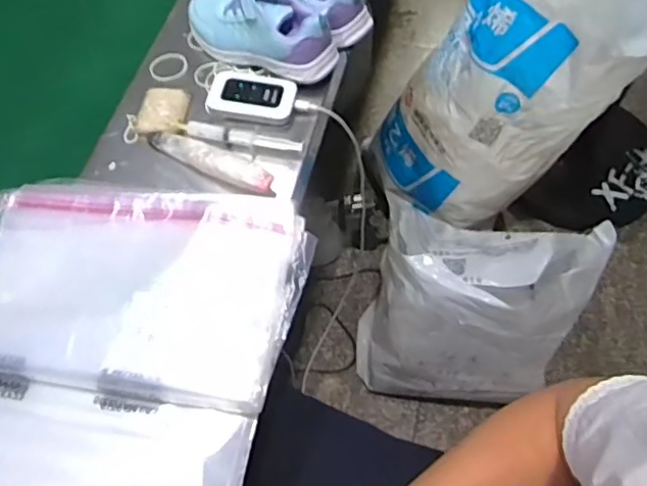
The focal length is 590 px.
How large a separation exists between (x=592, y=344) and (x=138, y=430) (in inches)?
41.68

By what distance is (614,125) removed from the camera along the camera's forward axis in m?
1.474

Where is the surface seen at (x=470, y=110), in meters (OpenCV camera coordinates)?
(0.267, -0.239, 1.069)

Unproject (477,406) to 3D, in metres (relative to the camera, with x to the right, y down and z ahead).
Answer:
(0.313, 0.333, 1.205)

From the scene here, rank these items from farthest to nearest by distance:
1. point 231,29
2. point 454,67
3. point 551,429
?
point 454,67 > point 231,29 > point 551,429

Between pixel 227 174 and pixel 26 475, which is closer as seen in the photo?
pixel 26 475

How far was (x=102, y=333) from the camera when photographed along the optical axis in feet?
1.764

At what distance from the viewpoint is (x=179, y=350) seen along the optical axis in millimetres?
530

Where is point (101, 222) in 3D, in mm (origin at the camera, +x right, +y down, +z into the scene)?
(-225, -21, 600)

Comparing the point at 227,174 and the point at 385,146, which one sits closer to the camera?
the point at 227,174

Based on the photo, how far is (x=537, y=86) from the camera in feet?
3.224

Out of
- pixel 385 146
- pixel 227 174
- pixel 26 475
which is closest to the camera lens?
pixel 26 475

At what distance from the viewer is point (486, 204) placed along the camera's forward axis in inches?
48.47

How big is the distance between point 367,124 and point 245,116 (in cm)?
97.0

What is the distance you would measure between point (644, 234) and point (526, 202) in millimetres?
280

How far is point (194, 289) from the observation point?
1.815 feet

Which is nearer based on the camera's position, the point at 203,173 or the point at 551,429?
the point at 551,429

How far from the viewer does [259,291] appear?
560 mm

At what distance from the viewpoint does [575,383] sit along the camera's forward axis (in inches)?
16.39

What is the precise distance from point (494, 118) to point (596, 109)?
16.9cm

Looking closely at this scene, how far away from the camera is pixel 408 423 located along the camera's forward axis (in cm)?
120.5

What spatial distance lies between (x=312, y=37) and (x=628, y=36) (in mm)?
679

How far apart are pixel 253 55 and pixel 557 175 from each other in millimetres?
991
